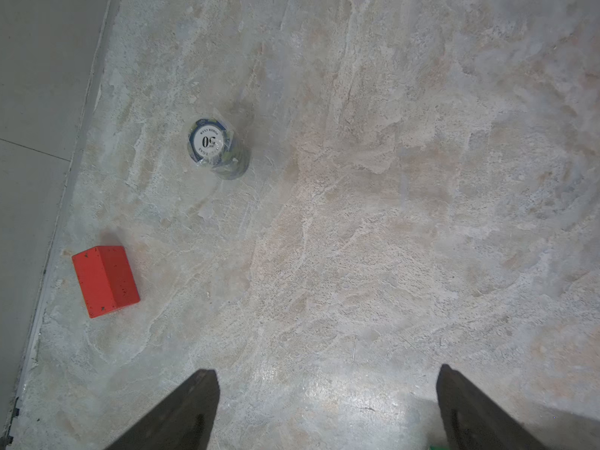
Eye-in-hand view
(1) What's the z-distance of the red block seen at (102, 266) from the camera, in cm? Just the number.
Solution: 23.0
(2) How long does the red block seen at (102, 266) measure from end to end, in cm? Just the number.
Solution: 5.7
